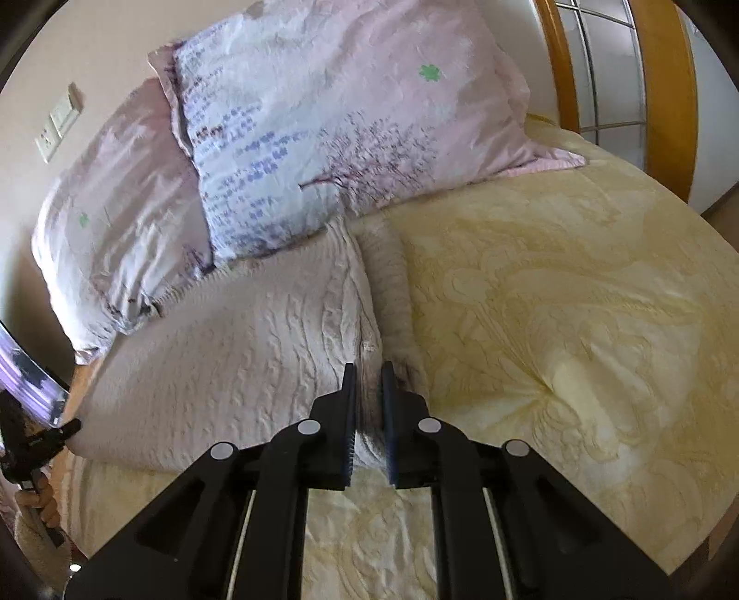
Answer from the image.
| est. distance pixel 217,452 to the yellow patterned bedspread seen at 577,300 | 0.206 m. |
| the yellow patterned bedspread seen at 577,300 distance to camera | 0.153 m. |
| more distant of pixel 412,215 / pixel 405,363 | Pixel 412,215. |
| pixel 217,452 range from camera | 0.063 m. |
